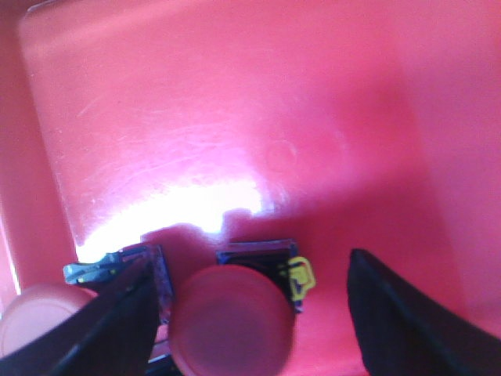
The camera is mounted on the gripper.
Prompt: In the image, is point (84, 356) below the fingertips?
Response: Yep.

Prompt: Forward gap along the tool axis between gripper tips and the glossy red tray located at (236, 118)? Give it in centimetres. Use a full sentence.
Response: The axial distance from the jaws to the glossy red tray located at (236, 118) is 8.9 centimetres.

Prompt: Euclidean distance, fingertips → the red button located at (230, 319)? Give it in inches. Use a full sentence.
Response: From the fingertips, the distance to the red button located at (230, 319) comes to 0.5 inches.

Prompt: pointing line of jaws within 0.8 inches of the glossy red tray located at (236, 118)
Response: nope

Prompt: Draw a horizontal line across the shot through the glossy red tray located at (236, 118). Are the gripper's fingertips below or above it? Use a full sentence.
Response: In the shot, the gripper's fingertips are below the glossy red tray located at (236, 118).

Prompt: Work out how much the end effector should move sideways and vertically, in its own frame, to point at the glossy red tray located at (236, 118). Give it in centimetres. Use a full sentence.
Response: To center the glossy red tray located at (236, 118) on the tool axis, the gripper moves 1.0 centimetres to the left and 3.2 centimetres up.

